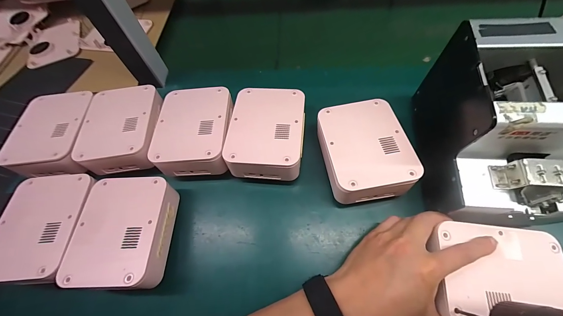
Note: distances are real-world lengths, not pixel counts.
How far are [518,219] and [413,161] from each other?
0.367ft

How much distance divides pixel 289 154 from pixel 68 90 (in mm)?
398

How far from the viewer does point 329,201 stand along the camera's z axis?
0.34 meters

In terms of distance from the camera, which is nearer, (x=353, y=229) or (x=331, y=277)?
(x=331, y=277)

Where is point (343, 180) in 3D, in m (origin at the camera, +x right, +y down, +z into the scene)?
(0.070, 0.026, 0.284)

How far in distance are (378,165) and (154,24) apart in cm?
51.4

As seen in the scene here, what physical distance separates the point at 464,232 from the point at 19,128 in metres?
0.58

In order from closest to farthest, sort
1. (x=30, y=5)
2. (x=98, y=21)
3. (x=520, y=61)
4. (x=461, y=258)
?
(x=461, y=258)
(x=520, y=61)
(x=98, y=21)
(x=30, y=5)

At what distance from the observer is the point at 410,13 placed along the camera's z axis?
493 mm

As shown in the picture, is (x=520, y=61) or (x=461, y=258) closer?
(x=461, y=258)

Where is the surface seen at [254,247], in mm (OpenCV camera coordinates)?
(-35, 117, 325)

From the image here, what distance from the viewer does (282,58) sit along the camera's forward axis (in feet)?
1.52

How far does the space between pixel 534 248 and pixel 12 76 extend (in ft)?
2.72

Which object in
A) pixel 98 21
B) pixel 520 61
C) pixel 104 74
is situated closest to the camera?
pixel 520 61

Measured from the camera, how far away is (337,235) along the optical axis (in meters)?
0.32

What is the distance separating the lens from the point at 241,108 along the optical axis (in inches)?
13.73

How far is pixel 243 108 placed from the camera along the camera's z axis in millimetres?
347

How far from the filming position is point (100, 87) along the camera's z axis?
42.9cm

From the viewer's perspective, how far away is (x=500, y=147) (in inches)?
10.33

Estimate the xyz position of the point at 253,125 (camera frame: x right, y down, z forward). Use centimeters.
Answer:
(-3.7, -4.3, 33.3)

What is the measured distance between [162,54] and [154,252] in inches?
14.46

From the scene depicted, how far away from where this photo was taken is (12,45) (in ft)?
1.65

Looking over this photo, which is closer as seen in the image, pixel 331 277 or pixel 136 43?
pixel 331 277
